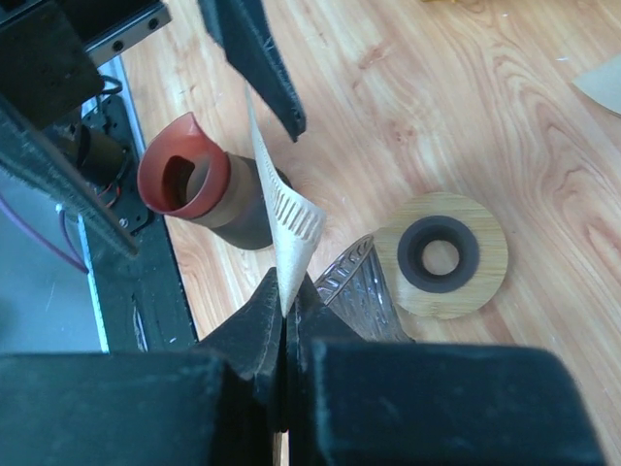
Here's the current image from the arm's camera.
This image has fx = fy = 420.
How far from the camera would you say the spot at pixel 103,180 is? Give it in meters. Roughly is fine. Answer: 0.48 m, roughly.
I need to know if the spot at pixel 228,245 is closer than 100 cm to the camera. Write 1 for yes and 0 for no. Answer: 1
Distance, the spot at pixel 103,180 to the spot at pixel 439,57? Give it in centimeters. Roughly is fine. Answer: Looks like 39 cm.
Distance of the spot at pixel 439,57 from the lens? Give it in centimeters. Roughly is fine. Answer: Depth: 38 cm.
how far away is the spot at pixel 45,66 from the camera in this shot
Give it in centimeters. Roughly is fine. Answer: Roughly 16 cm from the viewpoint.
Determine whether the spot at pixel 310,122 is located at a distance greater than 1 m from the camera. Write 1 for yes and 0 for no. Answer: 0
